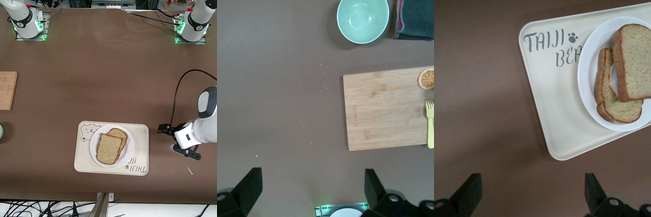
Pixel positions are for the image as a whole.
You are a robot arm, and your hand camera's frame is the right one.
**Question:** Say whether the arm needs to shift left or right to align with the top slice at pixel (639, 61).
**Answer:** Looks like right.

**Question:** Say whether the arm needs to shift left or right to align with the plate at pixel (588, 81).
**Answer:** Looks like right.

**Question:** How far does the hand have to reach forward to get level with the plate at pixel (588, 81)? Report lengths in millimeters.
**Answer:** Still 198 mm.

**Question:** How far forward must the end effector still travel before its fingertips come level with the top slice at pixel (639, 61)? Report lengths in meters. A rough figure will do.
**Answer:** 0.17 m more.

